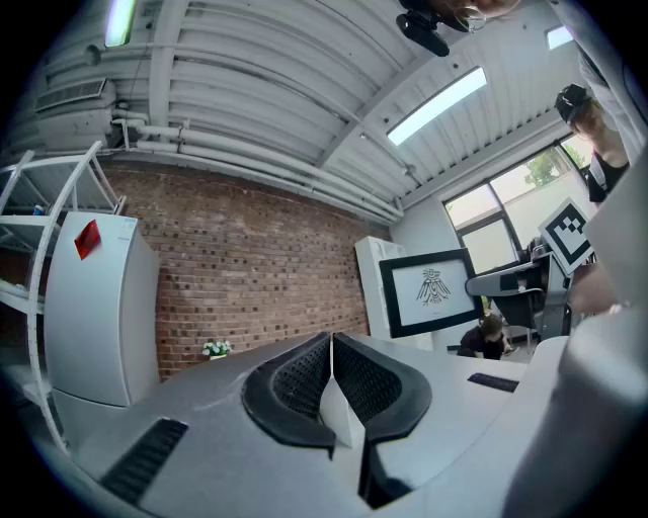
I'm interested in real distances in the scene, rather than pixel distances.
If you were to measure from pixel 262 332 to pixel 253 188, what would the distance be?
144.3 centimetres

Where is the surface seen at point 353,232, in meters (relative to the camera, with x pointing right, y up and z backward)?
(0.405, 0.392, -2.252)

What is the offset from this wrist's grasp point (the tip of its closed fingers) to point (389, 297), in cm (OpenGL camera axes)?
(7.8, -0.1, -8.9)

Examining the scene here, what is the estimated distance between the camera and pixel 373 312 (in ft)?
5.75

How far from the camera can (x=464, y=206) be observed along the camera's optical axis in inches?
82.96

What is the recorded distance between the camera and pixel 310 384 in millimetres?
77

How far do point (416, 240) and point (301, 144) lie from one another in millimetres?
2347

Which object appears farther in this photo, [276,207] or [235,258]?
[276,207]

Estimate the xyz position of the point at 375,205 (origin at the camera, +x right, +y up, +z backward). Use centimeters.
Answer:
(76.7, 83.6, -230.9)

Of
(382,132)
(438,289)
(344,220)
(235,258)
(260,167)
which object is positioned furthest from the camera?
(344,220)

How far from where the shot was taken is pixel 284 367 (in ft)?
0.20

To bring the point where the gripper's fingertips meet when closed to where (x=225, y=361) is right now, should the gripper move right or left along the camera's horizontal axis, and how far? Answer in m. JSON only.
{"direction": "left", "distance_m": 0.061}

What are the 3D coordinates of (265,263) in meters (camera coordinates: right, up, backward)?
(-0.558, -0.047, -1.351)

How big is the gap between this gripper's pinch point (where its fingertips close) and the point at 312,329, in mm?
1449

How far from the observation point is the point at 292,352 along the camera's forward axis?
0.08 meters

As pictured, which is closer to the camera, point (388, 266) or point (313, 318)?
point (388, 266)

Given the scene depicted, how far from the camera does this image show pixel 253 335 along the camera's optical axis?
1.09 meters

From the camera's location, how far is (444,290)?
18.5 centimetres

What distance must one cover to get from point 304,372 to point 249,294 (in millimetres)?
1297

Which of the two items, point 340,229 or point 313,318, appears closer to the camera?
point 313,318

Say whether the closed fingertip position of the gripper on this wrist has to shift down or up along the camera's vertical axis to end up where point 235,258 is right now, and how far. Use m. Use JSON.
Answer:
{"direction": "up", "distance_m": 0.052}

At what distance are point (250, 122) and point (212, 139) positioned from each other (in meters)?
0.49

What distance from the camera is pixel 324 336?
0.322 feet

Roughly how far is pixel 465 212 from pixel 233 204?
3.44 metres

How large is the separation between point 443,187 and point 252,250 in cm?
302.7

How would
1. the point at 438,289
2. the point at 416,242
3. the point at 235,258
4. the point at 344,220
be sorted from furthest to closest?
the point at 416,242 > the point at 344,220 > the point at 235,258 > the point at 438,289

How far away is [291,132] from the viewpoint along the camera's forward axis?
136.6cm
